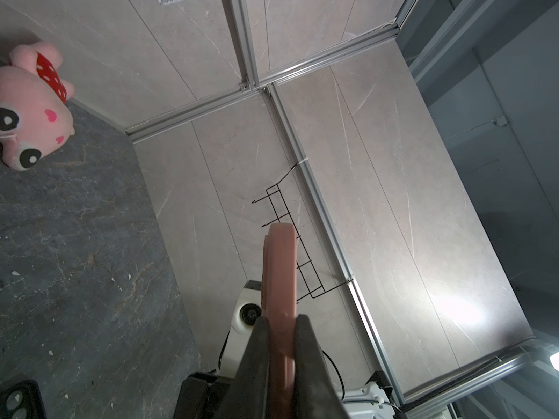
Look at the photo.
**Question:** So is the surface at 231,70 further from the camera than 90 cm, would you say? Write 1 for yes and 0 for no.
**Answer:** 0

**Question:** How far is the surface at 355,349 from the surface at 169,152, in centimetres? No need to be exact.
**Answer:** 82

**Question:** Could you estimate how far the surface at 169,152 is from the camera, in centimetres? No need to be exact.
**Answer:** 77

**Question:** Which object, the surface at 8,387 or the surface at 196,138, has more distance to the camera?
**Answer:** surface at 196,138

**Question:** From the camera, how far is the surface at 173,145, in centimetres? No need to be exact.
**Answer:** 78

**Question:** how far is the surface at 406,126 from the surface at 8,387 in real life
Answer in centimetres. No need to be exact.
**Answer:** 98

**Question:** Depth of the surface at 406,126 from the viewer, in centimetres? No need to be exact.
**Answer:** 77

